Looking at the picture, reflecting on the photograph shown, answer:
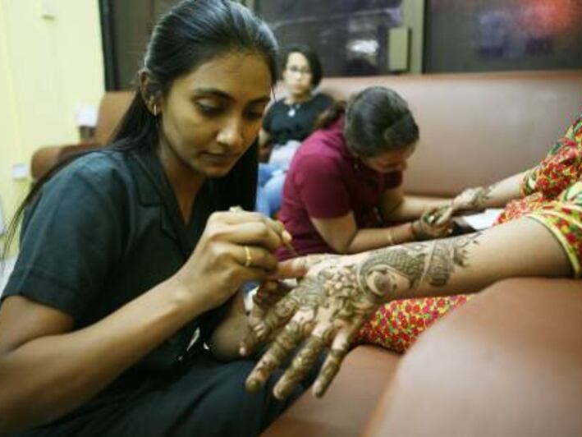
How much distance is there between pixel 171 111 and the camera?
0.83 meters

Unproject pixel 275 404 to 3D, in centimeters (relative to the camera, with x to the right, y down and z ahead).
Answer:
(-3, 31, 82)

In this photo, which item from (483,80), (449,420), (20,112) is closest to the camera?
(449,420)

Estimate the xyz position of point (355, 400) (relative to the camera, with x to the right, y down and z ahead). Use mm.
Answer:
(107, 303, 819)

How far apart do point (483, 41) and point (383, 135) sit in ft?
5.18

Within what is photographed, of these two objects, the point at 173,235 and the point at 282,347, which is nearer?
the point at 282,347

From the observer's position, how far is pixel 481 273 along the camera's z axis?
2.20 ft

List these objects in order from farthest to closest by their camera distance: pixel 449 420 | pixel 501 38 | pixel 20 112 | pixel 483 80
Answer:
pixel 20 112 → pixel 501 38 → pixel 483 80 → pixel 449 420

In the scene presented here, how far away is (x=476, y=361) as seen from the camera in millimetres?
426

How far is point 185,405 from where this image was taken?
0.76 meters

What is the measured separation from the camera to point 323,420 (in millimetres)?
762

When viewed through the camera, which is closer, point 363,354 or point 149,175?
point 149,175

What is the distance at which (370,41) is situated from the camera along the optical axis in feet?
9.90

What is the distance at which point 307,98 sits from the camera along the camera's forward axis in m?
2.89

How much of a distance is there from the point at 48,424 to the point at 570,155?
983mm

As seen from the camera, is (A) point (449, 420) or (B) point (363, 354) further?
(B) point (363, 354)

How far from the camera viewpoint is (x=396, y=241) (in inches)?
65.2

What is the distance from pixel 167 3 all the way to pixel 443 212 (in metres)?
3.06

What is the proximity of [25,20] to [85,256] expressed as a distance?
127 inches

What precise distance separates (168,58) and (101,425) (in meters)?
0.58

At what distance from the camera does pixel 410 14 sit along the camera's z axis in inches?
110

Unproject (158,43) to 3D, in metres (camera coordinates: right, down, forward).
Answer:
(-0.22, -0.29, 0.82)

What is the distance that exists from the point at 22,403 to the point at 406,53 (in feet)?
8.86
